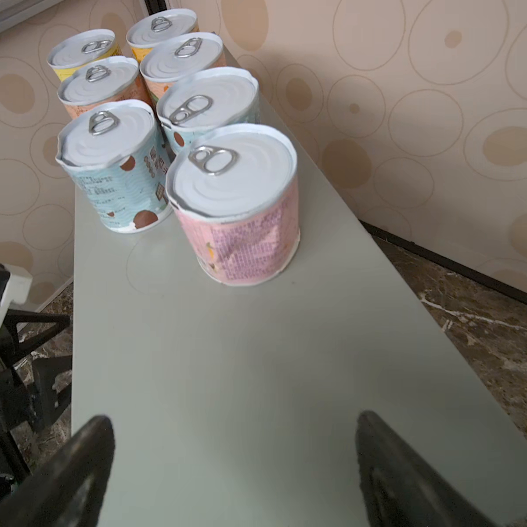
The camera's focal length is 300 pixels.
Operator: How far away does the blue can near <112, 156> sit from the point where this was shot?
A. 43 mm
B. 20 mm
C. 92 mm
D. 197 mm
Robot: D.
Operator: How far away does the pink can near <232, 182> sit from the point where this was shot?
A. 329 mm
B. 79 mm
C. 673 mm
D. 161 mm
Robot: D.
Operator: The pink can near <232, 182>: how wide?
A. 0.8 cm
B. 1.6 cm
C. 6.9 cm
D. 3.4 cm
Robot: C.
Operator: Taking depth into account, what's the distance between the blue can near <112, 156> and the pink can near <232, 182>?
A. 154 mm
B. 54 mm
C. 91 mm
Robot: C.
